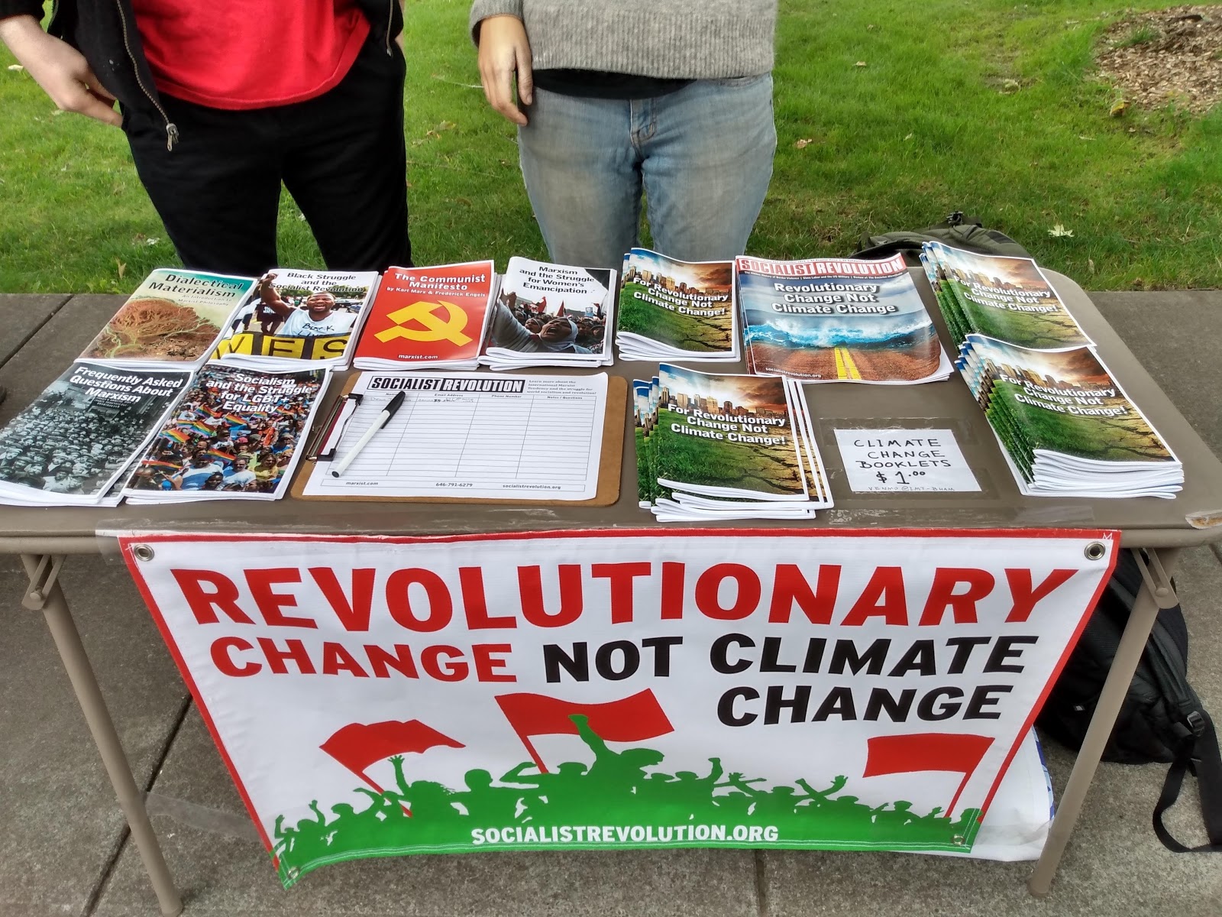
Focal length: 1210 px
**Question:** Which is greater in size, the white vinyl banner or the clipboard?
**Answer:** white vinyl banner

